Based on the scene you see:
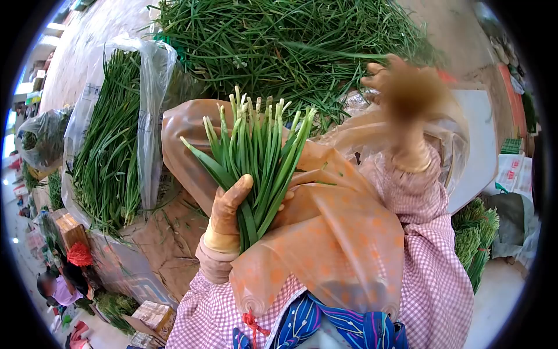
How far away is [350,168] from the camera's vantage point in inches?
12.63

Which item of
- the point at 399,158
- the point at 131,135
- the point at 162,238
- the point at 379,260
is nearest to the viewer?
the point at 379,260

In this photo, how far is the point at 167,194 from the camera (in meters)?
0.497

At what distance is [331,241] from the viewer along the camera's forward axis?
0.193m

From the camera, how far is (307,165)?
338 mm

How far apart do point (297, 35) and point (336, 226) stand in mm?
637

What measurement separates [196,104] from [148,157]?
20.6 centimetres

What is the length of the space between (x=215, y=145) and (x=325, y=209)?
0.162 meters

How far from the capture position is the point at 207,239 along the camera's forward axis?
24.8 cm

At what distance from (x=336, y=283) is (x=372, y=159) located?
11.87 inches

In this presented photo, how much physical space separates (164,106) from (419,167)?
53.1 centimetres

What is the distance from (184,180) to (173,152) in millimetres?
54

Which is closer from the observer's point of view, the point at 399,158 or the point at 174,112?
the point at 399,158

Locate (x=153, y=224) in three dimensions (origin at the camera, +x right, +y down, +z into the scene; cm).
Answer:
(-61.7, 24.5, 73.9)

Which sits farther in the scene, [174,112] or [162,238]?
[162,238]

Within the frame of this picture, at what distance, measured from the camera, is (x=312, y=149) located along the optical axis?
1.037 feet

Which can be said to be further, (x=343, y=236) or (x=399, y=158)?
(x=399, y=158)

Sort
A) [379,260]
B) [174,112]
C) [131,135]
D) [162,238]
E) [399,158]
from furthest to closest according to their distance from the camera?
[162,238]
[131,135]
[174,112]
[399,158]
[379,260]

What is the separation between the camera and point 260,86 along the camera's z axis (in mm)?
571

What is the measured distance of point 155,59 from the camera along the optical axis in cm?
29.3

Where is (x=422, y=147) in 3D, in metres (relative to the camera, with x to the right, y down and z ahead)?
(0.198, -0.039, 0.175)

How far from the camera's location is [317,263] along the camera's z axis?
15.9 cm

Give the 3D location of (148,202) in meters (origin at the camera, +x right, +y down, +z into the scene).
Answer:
(-0.322, 0.068, 0.370)
